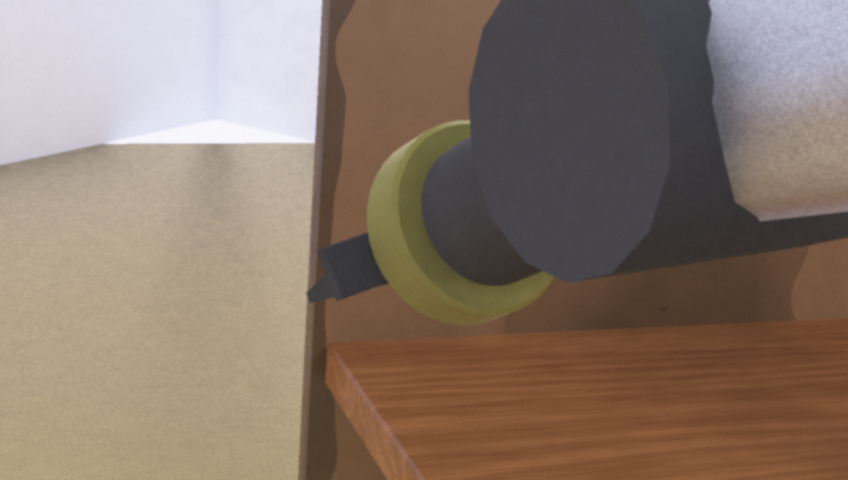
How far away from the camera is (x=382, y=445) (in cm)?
85.7

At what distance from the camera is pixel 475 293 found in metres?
0.60

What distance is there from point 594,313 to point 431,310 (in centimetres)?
44.2

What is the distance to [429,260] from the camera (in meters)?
0.59

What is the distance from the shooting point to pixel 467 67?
94.6 cm

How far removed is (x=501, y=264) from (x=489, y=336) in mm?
440

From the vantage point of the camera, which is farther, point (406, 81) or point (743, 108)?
point (406, 81)

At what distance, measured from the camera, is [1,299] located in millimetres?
3323

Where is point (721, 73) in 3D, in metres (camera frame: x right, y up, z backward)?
(0.086, 0.048, -0.430)

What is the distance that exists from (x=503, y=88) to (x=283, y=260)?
3.27 m

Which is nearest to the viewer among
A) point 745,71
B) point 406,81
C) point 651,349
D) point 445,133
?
point 745,71

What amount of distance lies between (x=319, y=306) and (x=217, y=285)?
2.59 metres

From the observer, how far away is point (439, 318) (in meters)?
0.61

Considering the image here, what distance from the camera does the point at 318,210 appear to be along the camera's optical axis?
3.103 ft

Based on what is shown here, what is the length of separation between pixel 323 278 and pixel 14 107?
12.926 feet

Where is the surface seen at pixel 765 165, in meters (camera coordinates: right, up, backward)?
(0.099, 0.022, -0.428)

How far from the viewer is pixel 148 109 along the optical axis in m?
4.92

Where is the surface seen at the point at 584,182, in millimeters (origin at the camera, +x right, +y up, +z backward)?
(50, 18, -457)

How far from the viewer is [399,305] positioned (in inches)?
38.62

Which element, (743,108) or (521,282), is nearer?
(743,108)

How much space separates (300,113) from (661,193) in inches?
182.04

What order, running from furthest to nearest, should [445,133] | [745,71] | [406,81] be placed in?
1. [406,81]
2. [445,133]
3. [745,71]
